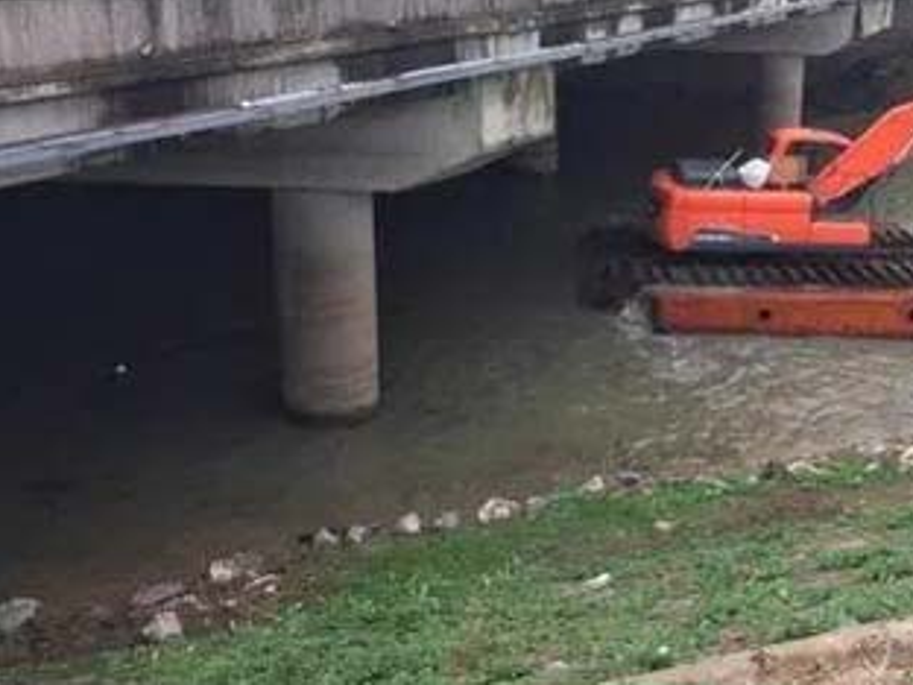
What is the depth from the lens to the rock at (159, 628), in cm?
1208.6
